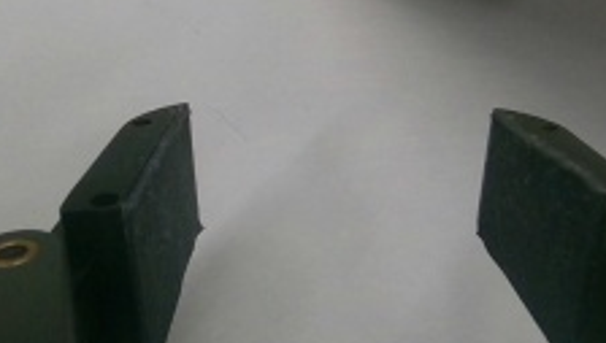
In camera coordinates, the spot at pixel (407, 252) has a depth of 5.5 in.
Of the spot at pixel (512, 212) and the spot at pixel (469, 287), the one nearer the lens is the spot at pixel (512, 212).
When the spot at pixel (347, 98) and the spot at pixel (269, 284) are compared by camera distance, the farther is the spot at pixel (347, 98).
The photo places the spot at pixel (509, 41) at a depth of 7.4 in.
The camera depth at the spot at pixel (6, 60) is 5.8 in.
